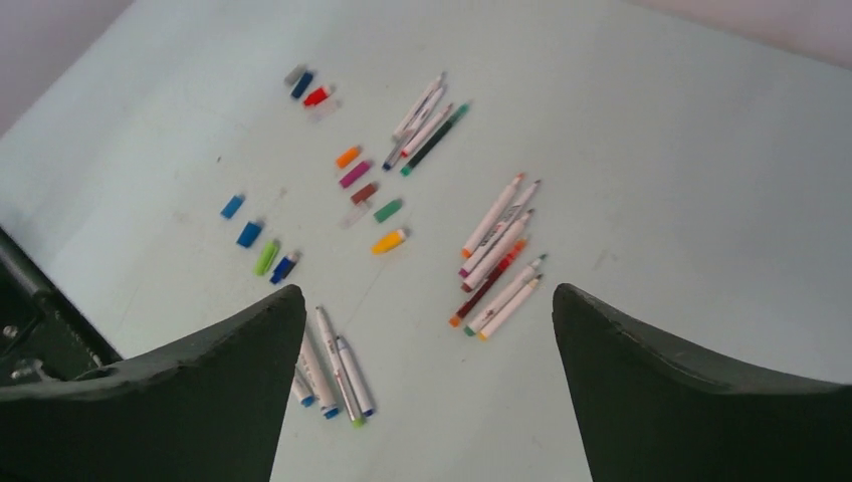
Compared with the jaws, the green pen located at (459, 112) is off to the right.
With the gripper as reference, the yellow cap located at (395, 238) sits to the left.
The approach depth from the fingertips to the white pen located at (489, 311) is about 135 millimetres.
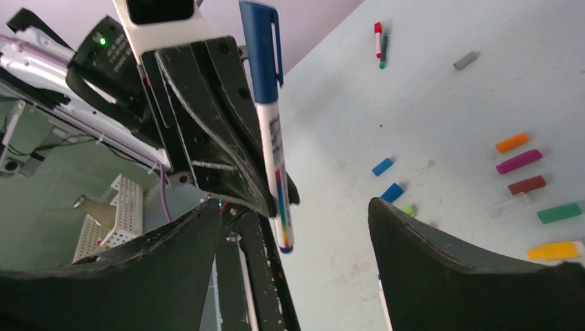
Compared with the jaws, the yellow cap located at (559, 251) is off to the right.
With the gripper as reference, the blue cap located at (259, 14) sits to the left.
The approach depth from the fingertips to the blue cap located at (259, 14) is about 37 millimetres.
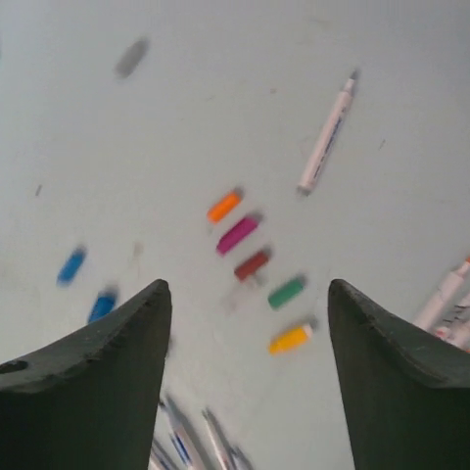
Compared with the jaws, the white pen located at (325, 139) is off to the right.
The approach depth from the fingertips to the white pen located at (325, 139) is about 207 millimetres.
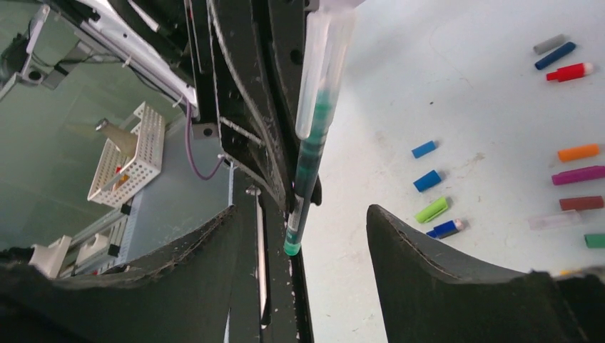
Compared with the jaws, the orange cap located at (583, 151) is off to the right.
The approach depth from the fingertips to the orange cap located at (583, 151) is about 129 millimetres.
